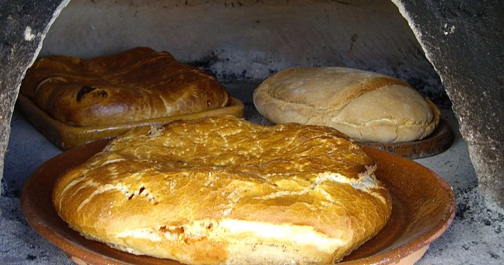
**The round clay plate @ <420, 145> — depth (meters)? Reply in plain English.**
I'd estimate 1.38m.

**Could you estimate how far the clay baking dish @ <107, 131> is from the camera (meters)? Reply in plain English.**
The depth is 1.37m.

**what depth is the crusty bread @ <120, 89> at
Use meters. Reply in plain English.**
1.45m or so.

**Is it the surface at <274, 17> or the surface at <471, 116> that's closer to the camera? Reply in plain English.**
the surface at <471, 116>

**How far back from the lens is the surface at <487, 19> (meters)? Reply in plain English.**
I'd say 1.08m.

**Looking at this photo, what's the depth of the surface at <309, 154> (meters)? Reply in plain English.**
Roughly 1.08m from the viewpoint.

